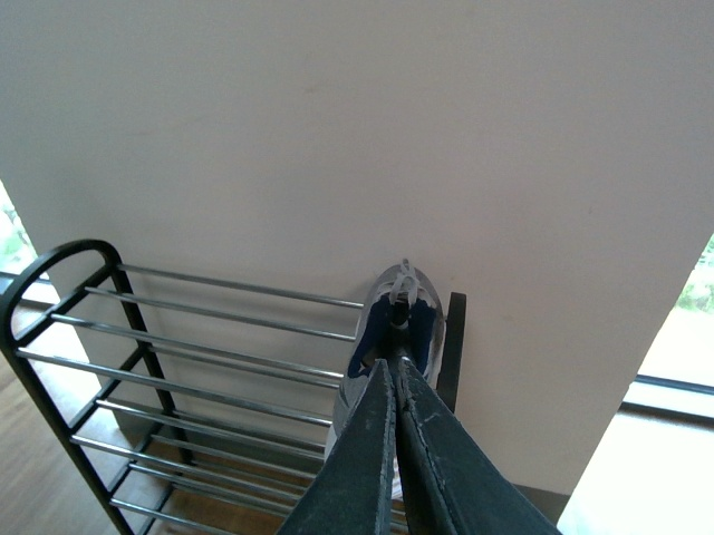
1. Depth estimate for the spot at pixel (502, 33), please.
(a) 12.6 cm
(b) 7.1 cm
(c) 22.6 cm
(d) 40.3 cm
d
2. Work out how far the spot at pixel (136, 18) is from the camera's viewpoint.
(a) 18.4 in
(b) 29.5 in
a
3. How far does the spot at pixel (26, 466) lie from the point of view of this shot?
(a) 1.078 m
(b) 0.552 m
a
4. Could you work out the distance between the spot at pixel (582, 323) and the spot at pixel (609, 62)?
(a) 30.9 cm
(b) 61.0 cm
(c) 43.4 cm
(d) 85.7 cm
a
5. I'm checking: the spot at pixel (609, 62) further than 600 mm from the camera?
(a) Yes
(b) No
b
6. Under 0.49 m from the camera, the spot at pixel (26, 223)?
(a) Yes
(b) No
b
